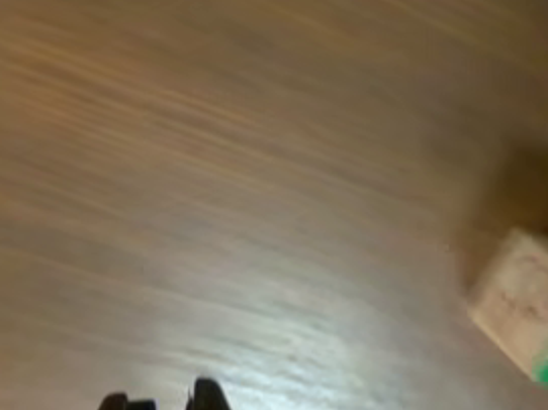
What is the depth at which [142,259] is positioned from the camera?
17.6 centimetres

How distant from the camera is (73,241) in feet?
0.551

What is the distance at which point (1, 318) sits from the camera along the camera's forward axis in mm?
170

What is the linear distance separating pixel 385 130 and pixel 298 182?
0.087 ft

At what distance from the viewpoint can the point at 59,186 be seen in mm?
161

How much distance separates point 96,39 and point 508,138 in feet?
0.376

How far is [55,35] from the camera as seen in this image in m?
0.147

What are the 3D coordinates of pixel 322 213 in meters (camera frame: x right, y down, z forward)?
(0.012, 0.002, 0.186)

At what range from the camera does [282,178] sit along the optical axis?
0.178 meters

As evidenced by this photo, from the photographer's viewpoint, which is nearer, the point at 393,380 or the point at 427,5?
the point at 427,5

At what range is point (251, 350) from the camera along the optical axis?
0.645ft

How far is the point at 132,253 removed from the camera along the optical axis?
6.85 inches

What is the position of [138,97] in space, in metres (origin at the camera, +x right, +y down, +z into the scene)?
(-0.033, -0.026, 0.159)

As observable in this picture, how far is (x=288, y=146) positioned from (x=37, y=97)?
65 mm

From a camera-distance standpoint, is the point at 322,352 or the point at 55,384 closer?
the point at 55,384

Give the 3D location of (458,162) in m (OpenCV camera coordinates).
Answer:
(0.049, -0.012, 0.192)

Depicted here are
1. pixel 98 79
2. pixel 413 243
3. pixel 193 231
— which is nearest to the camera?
pixel 98 79

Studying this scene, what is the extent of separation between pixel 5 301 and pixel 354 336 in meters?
0.103

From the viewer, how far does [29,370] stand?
17.8cm

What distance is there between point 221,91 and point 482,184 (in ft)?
0.263

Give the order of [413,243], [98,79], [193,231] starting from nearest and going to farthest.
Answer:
[98,79] < [193,231] < [413,243]

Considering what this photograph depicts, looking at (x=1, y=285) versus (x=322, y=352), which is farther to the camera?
(x=322, y=352)

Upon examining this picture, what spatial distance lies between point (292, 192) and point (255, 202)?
0.033 ft
